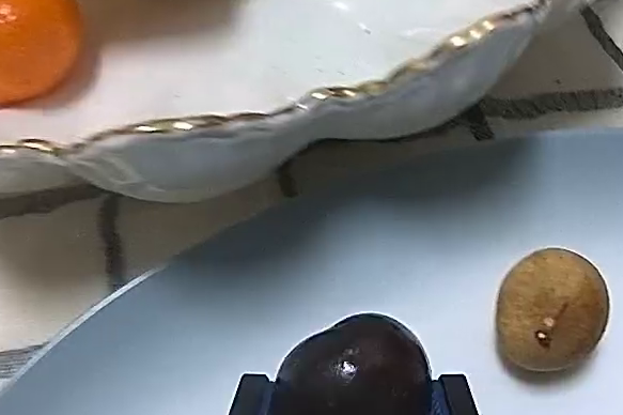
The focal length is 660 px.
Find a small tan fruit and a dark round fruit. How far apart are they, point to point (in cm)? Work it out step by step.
Small tan fruit: pixel (551, 305), depth ≈ 13.2 cm
Dark round fruit: pixel (349, 397), depth ≈ 11.0 cm
Offset in the image plane ≈ 4.4 cm
Depth offset = 13.2 - 11.0 = 2.2 cm
Total distance = sqrt(offset in the image plane^2 + depth offset^2) = sqrt(4.4^2 + 2.2^2) = 4.9 cm
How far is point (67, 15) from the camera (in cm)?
18.2
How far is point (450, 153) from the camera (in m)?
0.161
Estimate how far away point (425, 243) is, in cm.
15.9
